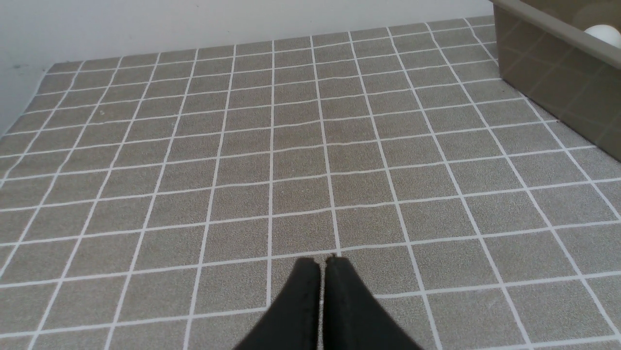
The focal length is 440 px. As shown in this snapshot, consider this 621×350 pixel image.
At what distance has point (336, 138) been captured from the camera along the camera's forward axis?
389 millimetres

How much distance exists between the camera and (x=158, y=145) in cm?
40.0

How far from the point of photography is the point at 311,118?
0.414 metres

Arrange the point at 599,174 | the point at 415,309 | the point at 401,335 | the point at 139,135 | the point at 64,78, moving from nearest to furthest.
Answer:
the point at 401,335 → the point at 415,309 → the point at 599,174 → the point at 139,135 → the point at 64,78

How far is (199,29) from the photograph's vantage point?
0.529 metres

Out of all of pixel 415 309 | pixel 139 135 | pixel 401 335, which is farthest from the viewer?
pixel 139 135

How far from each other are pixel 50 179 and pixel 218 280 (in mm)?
194

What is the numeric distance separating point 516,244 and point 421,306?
0.269ft

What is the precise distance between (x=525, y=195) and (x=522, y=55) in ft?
0.438

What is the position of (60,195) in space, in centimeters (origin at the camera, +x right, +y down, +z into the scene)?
(-20.4, 1.2, 35.8)

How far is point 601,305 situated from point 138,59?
51.6 centimetres

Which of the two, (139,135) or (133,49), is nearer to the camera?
(139,135)

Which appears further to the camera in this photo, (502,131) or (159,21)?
(159,21)

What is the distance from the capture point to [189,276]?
290 millimetres

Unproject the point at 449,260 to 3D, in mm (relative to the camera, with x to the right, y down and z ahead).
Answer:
(89, 52, 285)

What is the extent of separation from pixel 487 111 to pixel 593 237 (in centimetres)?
15.4

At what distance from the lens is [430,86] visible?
1.447ft

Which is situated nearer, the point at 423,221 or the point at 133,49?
the point at 423,221

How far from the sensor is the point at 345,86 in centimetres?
45.3

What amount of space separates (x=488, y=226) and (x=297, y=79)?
0.844ft

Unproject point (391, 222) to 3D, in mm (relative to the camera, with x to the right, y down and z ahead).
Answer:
(56, 30, 312)

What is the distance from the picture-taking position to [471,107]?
40.9 centimetres

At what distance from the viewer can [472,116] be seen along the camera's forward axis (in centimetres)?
39.7
